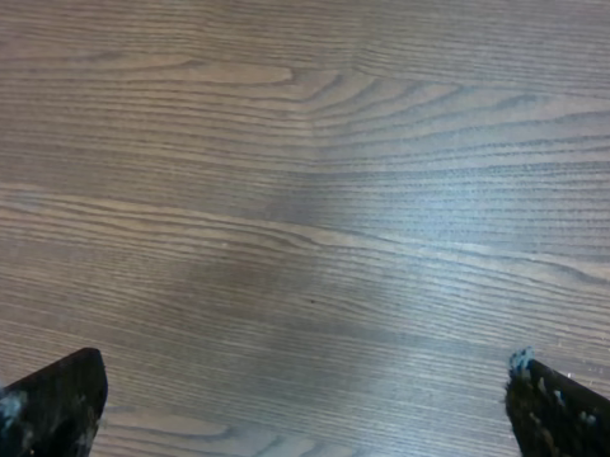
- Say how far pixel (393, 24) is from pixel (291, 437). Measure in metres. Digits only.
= 0.330
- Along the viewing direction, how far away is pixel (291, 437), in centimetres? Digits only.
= 31.5
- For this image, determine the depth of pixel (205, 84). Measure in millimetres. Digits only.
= 337
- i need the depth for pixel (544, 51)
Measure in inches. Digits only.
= 12.1
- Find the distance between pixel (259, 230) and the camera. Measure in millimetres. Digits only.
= 325
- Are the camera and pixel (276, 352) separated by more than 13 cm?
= Yes.
